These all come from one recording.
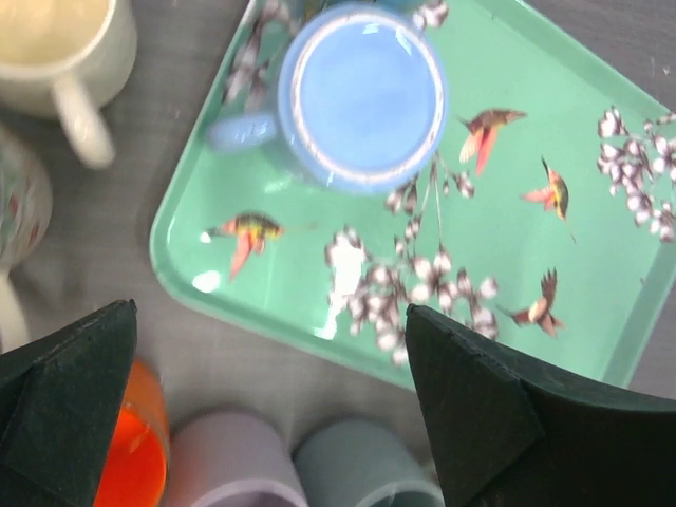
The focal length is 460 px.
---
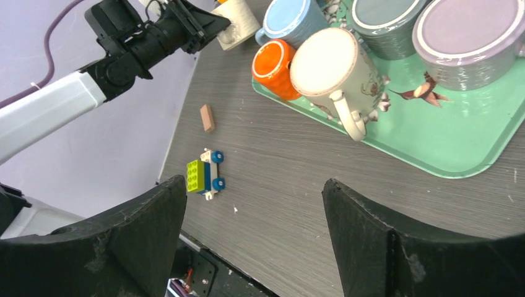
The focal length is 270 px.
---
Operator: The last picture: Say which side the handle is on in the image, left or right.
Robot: right
